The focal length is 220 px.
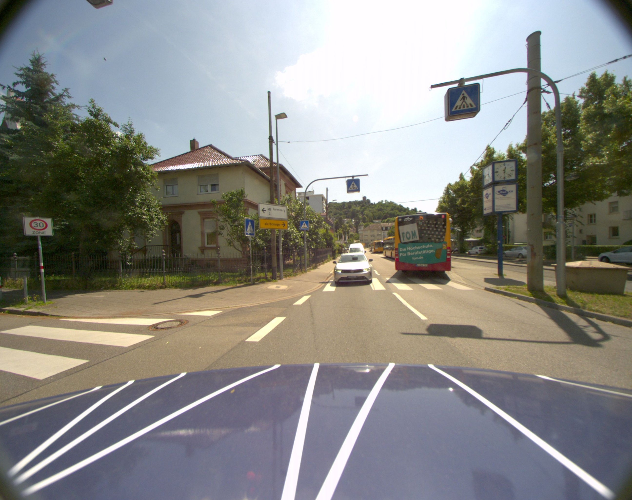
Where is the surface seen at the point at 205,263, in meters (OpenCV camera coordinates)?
(-7.89, 0.76, 15.73)

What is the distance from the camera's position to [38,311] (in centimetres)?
701

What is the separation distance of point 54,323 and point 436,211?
5209cm

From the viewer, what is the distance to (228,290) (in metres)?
9.47

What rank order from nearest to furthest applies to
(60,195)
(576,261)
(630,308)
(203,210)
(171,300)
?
1. (630,308)
2. (171,300)
3. (60,195)
4. (203,210)
5. (576,261)

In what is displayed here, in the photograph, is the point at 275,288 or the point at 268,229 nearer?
the point at 275,288

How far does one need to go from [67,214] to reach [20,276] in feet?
19.4

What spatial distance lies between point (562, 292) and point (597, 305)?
1.44 m

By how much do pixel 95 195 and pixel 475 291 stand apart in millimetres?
16311

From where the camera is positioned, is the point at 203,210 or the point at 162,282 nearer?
the point at 162,282

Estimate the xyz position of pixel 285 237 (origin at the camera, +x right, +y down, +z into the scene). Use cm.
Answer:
(-225, -105, 1577)

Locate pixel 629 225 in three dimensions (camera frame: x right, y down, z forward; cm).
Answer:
(3491, -298, 2479)

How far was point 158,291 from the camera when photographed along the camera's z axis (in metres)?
9.36

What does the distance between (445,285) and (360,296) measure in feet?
14.0

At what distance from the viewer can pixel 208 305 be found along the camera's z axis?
7.52 meters

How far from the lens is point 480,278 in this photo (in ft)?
35.0

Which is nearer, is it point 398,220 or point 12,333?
point 12,333

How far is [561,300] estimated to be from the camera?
19.1 ft

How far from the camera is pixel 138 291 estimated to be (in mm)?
9571

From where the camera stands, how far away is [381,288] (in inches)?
364

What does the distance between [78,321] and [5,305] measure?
4.77 metres

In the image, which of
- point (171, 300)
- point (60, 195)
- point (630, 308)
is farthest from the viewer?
point (60, 195)

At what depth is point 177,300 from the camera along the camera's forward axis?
8.14 m
